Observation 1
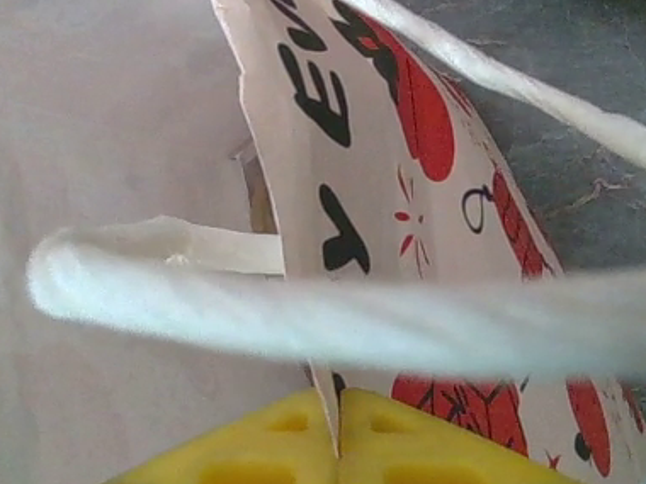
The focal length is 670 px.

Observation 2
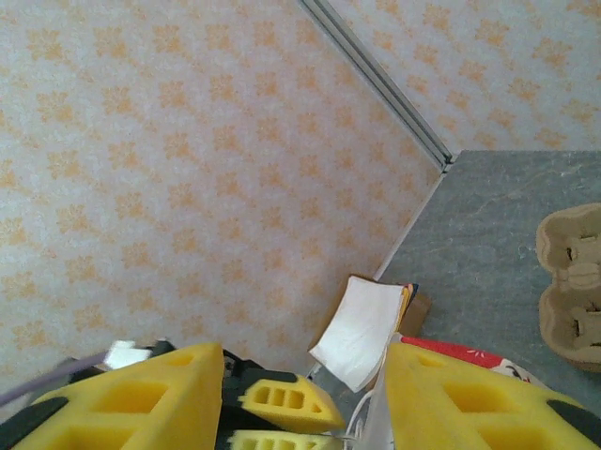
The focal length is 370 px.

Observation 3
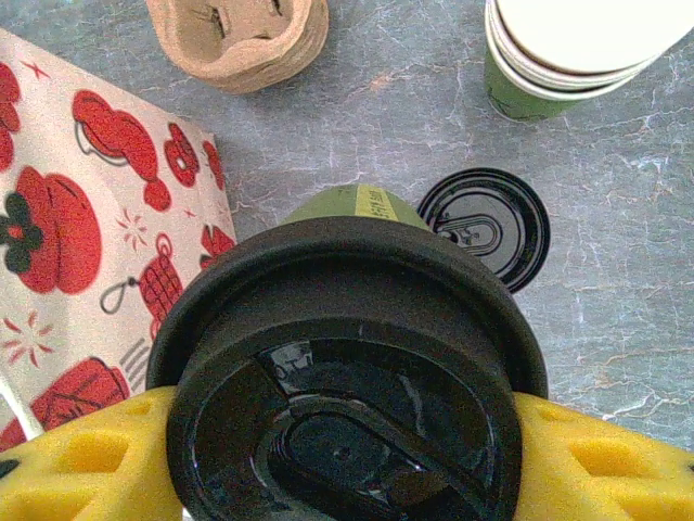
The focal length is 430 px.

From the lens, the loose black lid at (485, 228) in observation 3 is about two hundred ninety-eight millimetres away.
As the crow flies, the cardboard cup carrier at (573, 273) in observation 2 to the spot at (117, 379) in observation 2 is five hundred sixty-two millimetres.
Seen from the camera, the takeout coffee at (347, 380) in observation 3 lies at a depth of eighty millimetres.
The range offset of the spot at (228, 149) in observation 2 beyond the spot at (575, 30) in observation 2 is two hundred thirty-nine millimetres.
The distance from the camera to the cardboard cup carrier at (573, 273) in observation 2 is four hundred seventy-six millimetres.
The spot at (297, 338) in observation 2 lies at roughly eight hundred ninety-two millimetres from the camera.
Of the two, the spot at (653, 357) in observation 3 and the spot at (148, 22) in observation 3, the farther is the spot at (148, 22) in observation 3.
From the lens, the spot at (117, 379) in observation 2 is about seventy-one millimetres away.
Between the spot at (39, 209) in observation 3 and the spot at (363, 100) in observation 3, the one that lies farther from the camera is the spot at (363, 100) in observation 3.
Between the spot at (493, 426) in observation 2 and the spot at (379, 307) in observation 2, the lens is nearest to the spot at (493, 426) in observation 2.
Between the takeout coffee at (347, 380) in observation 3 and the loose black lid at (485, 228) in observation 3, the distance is two hundred forty-two millimetres.
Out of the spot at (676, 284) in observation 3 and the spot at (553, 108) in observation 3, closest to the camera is the spot at (553, 108) in observation 3.
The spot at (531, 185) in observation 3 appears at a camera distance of three hundred eighteen millimetres.
